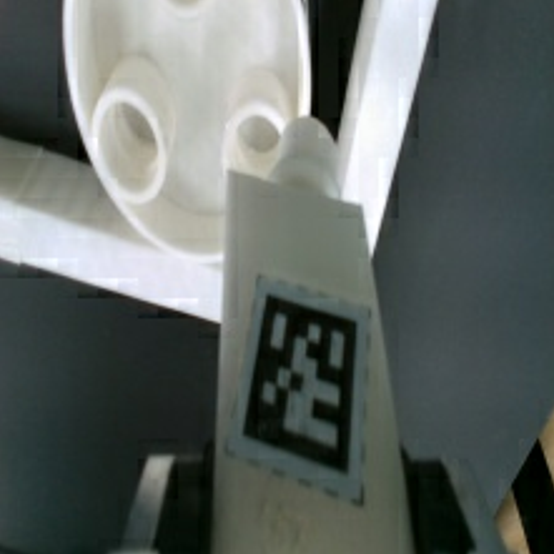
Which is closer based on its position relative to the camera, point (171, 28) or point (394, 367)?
point (171, 28)

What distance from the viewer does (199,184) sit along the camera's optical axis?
20.2cm

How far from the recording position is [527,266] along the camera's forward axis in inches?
8.89

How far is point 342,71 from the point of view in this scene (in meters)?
0.190

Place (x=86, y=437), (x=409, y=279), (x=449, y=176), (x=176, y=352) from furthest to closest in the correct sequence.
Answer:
(x=86, y=437)
(x=176, y=352)
(x=409, y=279)
(x=449, y=176)

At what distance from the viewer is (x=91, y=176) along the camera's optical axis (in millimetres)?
211

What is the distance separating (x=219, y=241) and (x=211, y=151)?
0.026 m

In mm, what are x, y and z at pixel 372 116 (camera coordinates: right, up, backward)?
(40, 38, -165)

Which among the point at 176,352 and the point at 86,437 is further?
the point at 86,437

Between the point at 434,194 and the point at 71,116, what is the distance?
191mm

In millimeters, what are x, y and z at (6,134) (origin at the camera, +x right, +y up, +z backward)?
(-142, 42, -210)

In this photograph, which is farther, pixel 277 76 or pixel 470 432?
pixel 470 432

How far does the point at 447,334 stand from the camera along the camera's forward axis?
0.246m

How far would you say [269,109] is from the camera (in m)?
0.175

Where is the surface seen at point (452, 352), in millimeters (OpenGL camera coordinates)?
(112, -27, -251)

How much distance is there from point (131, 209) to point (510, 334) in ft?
0.733

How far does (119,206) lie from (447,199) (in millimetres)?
168

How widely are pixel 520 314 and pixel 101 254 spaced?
23.9cm

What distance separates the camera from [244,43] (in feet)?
0.589

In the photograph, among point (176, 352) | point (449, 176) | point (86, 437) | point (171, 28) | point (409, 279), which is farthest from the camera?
point (86, 437)

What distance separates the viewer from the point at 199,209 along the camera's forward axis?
20.5cm

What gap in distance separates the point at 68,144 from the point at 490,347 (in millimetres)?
255

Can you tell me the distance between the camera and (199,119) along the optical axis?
192 millimetres
